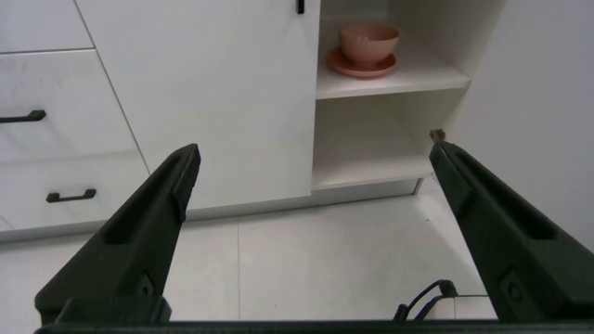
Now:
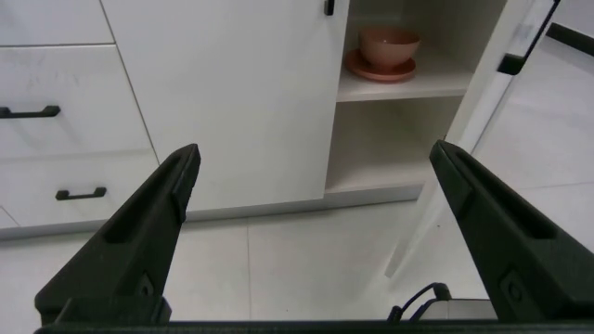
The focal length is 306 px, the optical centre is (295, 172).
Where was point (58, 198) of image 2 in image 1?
[48, 200]
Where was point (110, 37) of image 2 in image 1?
[90, 42]
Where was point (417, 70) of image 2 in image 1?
[397, 65]
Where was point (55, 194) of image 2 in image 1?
[46, 197]
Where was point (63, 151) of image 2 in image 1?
[52, 155]
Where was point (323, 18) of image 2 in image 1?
[295, 17]
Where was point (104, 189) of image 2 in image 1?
[94, 191]
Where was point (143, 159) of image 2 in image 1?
[130, 160]
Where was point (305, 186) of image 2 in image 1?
[292, 184]
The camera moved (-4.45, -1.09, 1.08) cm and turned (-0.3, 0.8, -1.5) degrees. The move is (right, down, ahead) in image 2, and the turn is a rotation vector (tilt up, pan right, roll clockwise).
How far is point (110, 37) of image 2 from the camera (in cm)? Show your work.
In image 1: (90, 42)
Lens distortion: small
Corrected for the turn = (90, 42) rotated by (0.3, -0.8, 1.5) degrees = (87, 33)
Parallax in x = 87 − 110 = -23 px
Pixels from centre = 87 − 295 = -208 px
Depth = (focal length × move right − pixels from centre × move ahead) ÷ parallax = (306 × (-4.45) − (-208) × 1.08) ÷ (-23) = (-1361.7 − (-224.64)) ÷ (-23) = -1137.06 ÷ (-23) = 49.4 cm
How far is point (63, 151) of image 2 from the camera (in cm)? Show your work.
In image 1: (52, 155)
Lens distortion: small
Corrected for the turn = (52, 155) rotated by (0.3, -0.8, 1.5) degrees = (45, 147)
Parallax in x = 45 − 63 = -18 px
Pixels from centre = 45 − 295 = -250 px
Depth = (focal length × move right − pixels from centre × move ahead) ÷ parallax = (306 × (-4.45) − (-250) × 1.08) ÷ (-18) = (-1361.7 − (-270)) ÷ (-18) = -1091.7 ÷ (-18) = 60.7 cm
